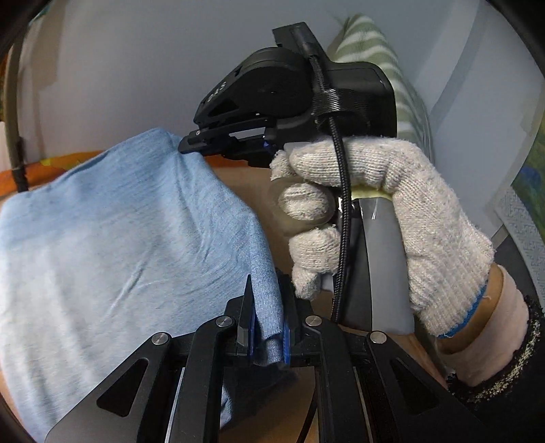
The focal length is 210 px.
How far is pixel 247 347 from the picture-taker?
0.068 metres

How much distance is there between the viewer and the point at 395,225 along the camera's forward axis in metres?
0.090

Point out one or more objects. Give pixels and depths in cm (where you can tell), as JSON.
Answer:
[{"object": "light blue pants", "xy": [112, 231]}, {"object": "green striped cloth", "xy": [385, 67], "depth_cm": 22.8}]

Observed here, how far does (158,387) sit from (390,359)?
81 mm

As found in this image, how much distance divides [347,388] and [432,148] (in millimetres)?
763

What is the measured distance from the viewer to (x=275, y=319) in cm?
8.4

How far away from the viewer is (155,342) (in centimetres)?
6.2

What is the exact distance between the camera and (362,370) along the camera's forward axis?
0.202 ft

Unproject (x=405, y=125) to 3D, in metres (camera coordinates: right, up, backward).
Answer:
(0.212, 0.159, -0.250)

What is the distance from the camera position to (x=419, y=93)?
50.4 centimetres

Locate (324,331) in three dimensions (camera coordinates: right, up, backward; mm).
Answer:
(22, -42, -76)

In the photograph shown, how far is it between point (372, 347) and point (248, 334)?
0.161 ft

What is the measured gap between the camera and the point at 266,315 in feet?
0.279

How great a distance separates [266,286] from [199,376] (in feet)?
0.171

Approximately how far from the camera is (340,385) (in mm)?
47
